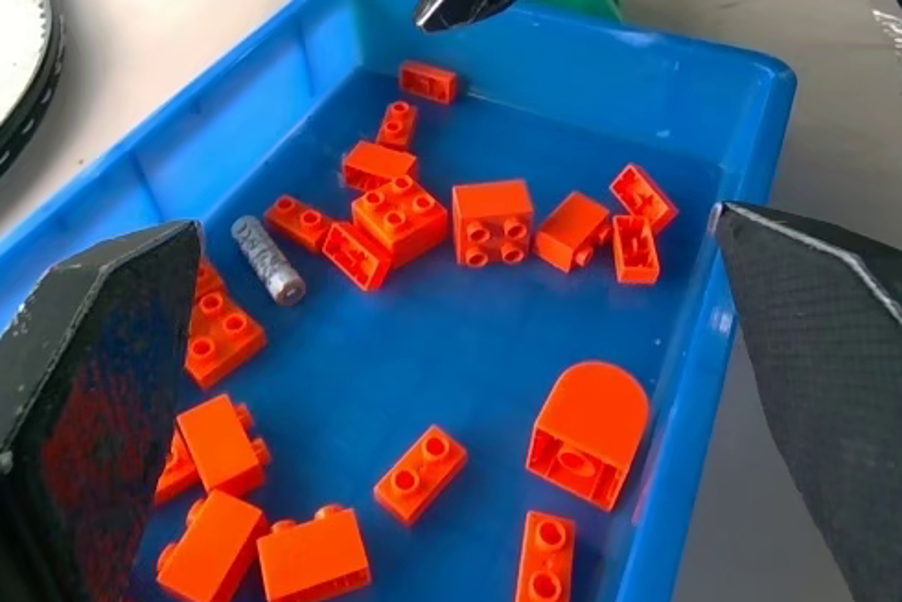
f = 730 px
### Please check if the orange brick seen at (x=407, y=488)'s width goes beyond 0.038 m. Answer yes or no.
No.

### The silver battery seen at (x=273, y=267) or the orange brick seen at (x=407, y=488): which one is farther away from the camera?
The silver battery.

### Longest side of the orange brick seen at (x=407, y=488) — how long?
About 0.029 m.

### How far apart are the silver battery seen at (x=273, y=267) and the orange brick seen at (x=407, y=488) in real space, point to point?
About 0.103 m.

